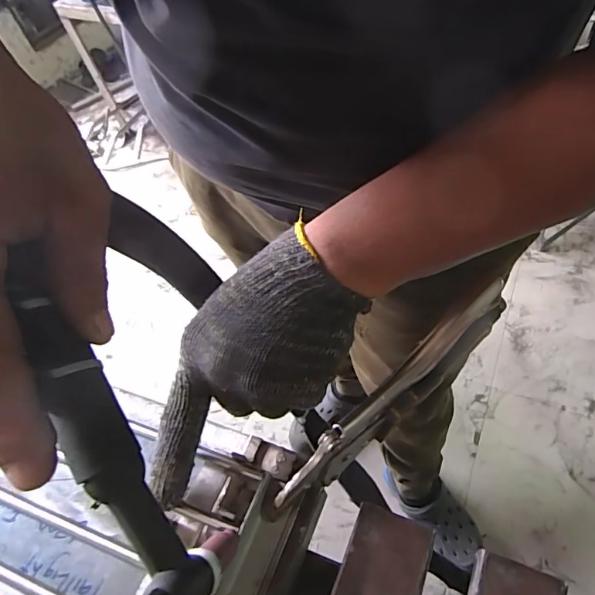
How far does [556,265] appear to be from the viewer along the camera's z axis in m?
1.362

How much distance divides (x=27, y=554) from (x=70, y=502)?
3.4 cm

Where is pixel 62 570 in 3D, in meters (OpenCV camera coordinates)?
(-0.139, 0.166, 0.292)

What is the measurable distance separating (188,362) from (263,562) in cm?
12.8

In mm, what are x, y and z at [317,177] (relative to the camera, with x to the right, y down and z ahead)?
(17, -84, 313)

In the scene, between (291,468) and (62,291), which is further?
(291,468)

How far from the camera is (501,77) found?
24.5 centimetres

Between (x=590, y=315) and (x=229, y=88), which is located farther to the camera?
(x=590, y=315)

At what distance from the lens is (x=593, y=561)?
2.880 feet

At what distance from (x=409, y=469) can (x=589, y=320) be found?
800 millimetres

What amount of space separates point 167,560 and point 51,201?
0.514ft

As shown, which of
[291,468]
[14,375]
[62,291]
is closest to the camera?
[14,375]

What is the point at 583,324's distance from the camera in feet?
4.077

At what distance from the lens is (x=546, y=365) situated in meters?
1.180

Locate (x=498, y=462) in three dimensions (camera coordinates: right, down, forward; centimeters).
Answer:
(51.0, 41.4, 106.3)

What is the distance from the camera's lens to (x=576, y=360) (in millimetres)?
1182

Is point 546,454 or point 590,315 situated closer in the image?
point 546,454

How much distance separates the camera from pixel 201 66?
10.73 inches

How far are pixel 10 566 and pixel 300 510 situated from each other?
0.180 metres

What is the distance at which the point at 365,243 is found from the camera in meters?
0.273

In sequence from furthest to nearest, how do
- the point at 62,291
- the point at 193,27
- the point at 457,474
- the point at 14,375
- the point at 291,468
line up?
the point at 457,474 → the point at 291,468 → the point at 193,27 → the point at 62,291 → the point at 14,375

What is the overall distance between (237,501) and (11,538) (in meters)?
0.144

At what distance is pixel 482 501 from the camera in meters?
1.003
